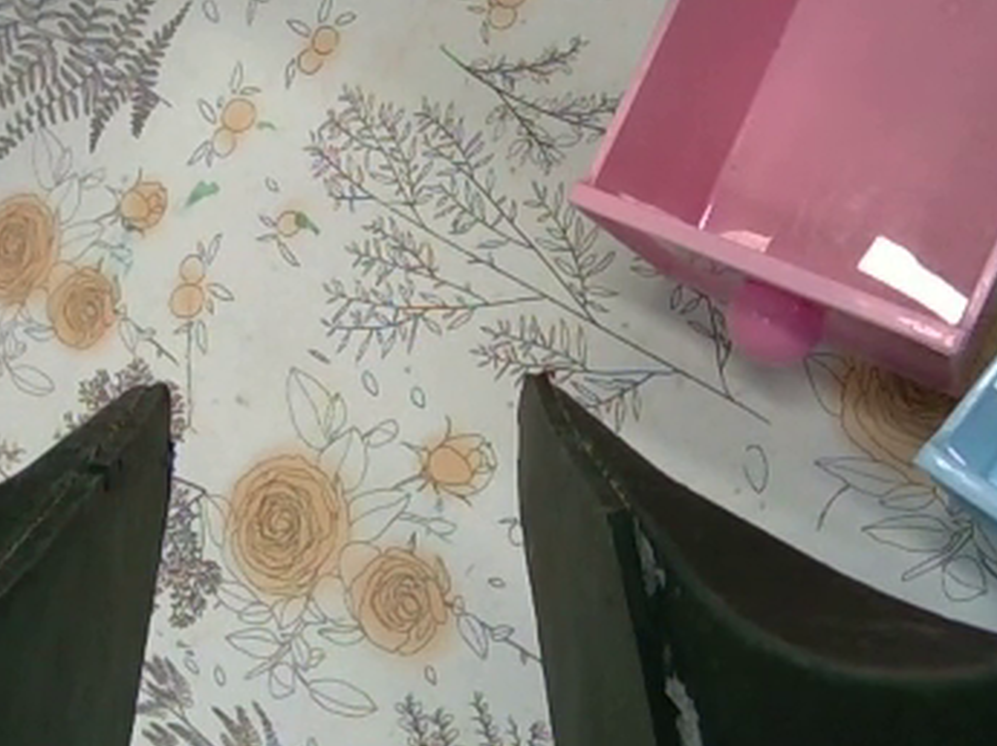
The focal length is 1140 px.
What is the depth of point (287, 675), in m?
0.31
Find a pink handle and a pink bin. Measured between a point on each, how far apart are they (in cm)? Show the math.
Pink handle: pixel (773, 325), depth: about 23.0 cm
Pink bin: pixel (845, 119), depth: about 27.0 cm
Offset across the image: about 5.7 cm
Depth offset = 27.0 - 23.0 = 4.0 cm
Straight-line distance = sqrt(offset across the image^2 + depth offset^2) = sqrt(5.7^2 + 4.0^2) = 7.0 cm
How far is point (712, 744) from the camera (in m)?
0.07
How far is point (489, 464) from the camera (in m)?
0.30
